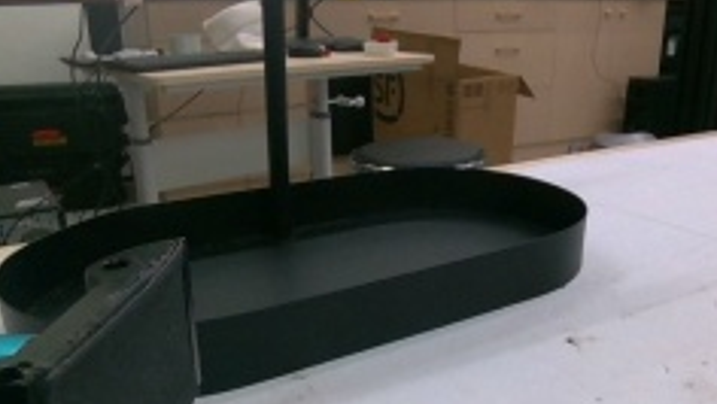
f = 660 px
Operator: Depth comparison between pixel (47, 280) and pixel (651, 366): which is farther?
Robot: pixel (47, 280)
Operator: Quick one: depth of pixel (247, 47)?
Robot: approximately 182.3 centimetres
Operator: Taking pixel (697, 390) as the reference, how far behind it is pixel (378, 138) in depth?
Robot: approximately 241.9 centimetres
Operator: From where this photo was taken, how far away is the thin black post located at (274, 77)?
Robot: approximately 36.7 centimetres
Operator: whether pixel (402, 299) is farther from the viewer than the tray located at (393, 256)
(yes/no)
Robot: no
